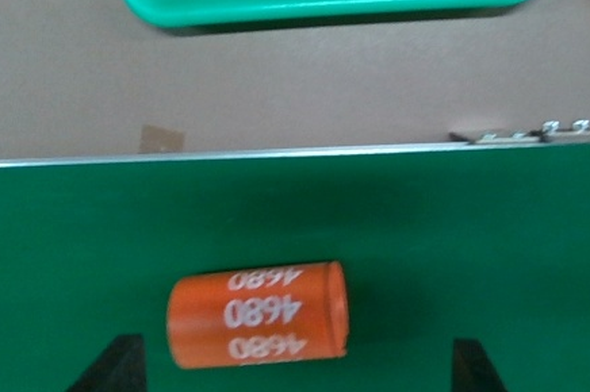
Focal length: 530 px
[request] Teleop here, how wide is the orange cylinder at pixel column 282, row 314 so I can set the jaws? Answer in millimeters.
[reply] Something like 41 mm.
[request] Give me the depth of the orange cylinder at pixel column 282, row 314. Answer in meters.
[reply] About 0.228 m from the camera.
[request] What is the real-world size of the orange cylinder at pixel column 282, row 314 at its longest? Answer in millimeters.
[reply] around 82 mm
